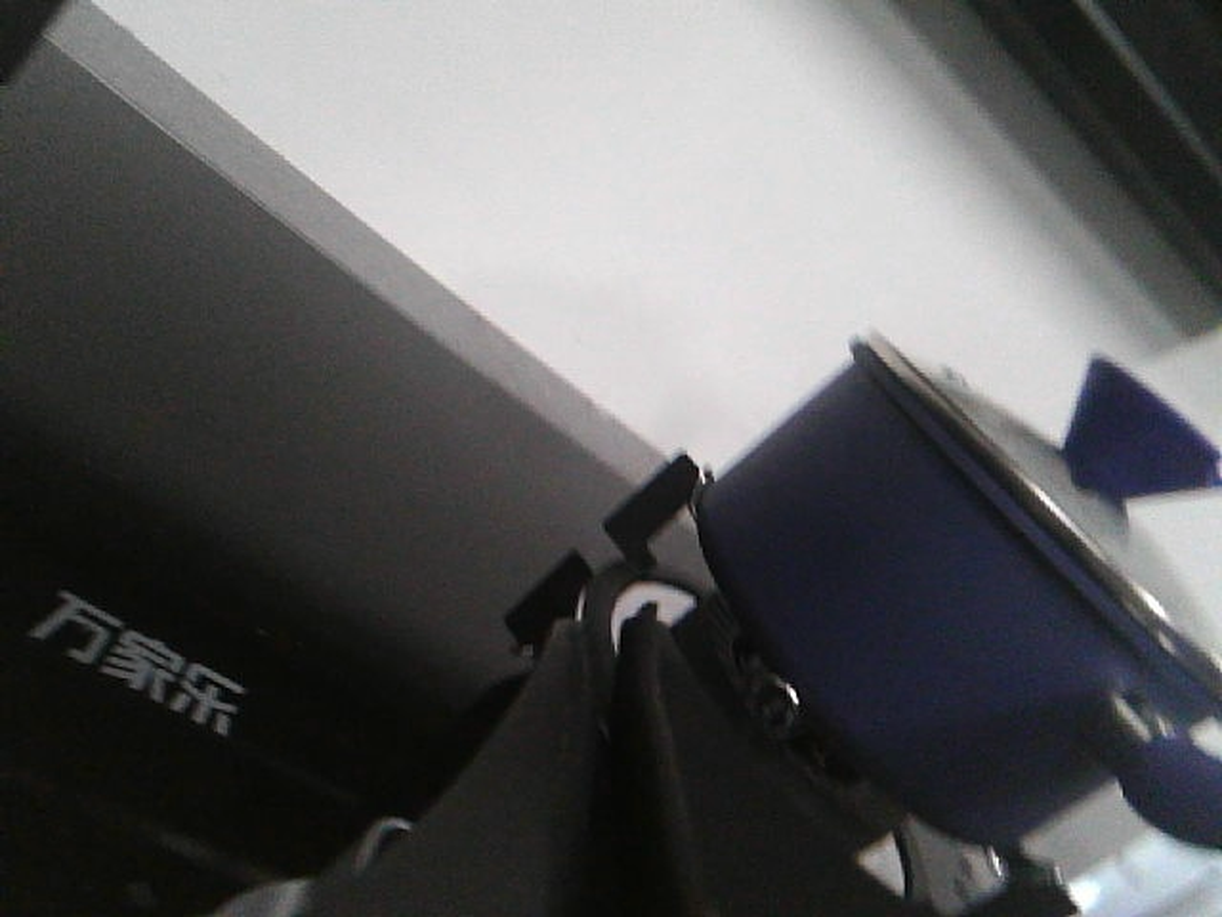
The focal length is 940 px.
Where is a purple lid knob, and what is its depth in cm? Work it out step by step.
Position in the image: (1131, 447)
Edges: (1102, 491), (1169, 405)
Size in pixels = √((1169 − 1102)² + (491 − 405)²) = 109 px
True size ≈ 3.5 cm
Distance from the camera = focal length × true size / size in pixels = 940 × 3.5 / 109 = 30.2 cm
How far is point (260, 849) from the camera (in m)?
0.21
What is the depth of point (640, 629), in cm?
10.7
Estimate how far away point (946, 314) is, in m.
0.59
